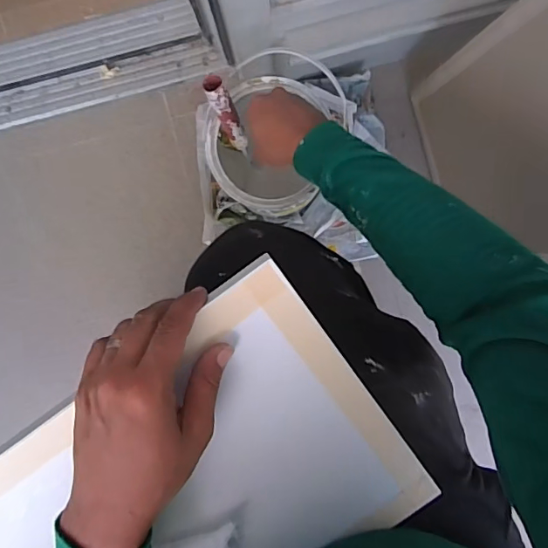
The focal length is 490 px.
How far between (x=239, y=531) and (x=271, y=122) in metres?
0.397

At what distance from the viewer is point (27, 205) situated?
83.9cm

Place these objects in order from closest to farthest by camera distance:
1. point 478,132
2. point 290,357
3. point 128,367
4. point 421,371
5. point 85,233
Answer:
point 128,367 → point 290,357 → point 421,371 → point 478,132 → point 85,233

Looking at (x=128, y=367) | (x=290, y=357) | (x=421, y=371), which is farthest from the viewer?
(x=421, y=371)

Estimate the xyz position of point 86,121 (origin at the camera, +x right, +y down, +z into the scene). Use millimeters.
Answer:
(-319, -259, 827)

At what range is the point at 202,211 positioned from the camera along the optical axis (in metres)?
0.815

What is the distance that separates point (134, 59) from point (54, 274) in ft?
1.273

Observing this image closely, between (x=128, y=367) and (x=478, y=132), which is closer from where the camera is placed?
(x=128, y=367)

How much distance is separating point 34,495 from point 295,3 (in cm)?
59.4

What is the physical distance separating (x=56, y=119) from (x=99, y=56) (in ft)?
0.442

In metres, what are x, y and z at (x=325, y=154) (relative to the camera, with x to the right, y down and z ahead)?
(0.050, -0.117, 0.474)

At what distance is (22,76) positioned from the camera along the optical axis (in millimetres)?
782

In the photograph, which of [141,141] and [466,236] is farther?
[141,141]

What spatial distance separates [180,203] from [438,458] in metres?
0.572

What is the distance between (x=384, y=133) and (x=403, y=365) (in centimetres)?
48.8

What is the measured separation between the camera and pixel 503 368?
32.1cm

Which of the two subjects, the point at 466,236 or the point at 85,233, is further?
the point at 85,233

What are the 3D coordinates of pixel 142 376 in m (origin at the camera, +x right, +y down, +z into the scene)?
(-0.082, 0.064, 0.304)

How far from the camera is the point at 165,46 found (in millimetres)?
776

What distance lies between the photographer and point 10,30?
79.0 cm

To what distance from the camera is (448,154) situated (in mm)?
816

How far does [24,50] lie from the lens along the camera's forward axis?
77.6 centimetres

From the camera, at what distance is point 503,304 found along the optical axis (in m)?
0.356
